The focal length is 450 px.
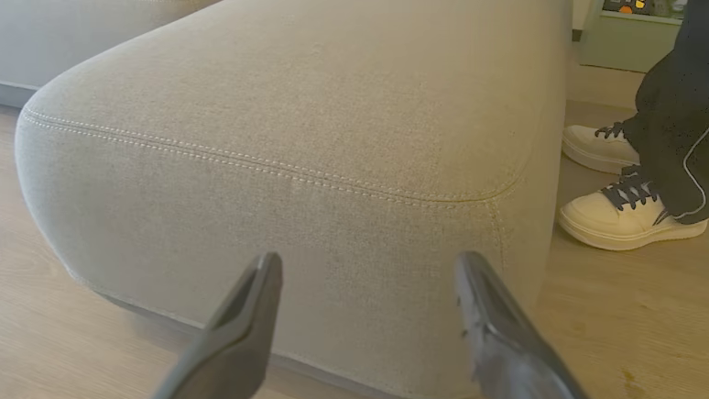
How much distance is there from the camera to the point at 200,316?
1.665 feet

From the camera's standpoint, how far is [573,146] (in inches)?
38.65

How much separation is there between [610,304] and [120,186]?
2.287 ft

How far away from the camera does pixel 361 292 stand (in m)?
0.37

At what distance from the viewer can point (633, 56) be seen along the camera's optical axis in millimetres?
1425

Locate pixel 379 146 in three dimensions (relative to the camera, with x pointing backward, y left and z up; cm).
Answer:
(-36.6, -2.0, 4.3)

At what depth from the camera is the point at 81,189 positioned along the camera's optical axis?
461mm

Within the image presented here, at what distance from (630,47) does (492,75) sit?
127.7 centimetres

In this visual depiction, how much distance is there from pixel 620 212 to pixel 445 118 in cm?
55.8

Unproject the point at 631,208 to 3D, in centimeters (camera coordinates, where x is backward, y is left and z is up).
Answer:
(-76.7, -49.1, -1.6)

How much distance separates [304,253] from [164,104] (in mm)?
198

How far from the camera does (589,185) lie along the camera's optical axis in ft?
3.06

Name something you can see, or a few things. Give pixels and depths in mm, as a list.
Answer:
- seat [310,106]: 402 mm

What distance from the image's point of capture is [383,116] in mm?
388

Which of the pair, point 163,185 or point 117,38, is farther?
point 117,38

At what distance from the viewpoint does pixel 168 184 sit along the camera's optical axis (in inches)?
16.24

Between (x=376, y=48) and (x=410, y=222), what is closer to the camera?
(x=410, y=222)
